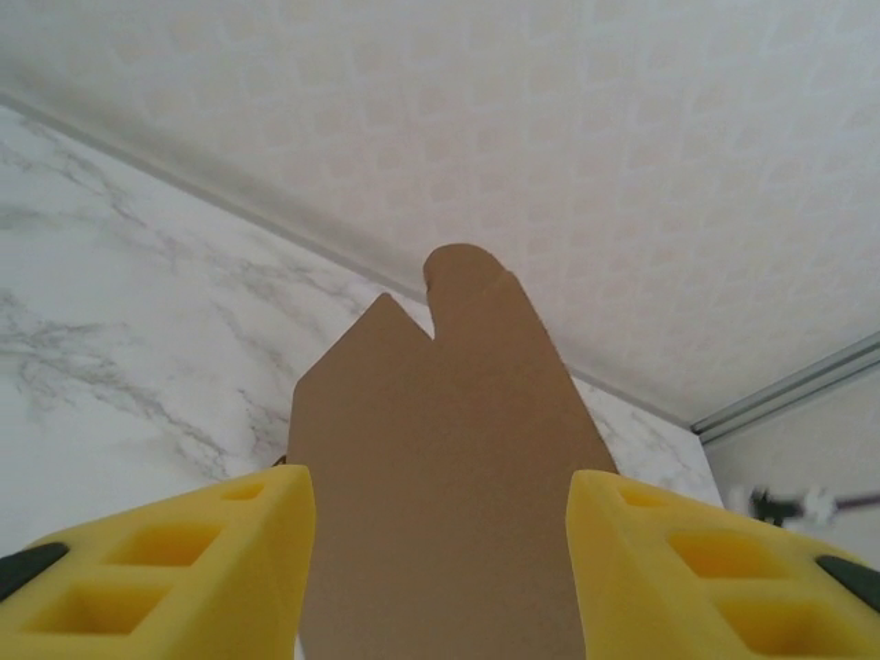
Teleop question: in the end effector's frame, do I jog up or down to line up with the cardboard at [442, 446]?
down
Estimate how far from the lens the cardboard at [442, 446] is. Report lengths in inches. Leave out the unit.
10.2
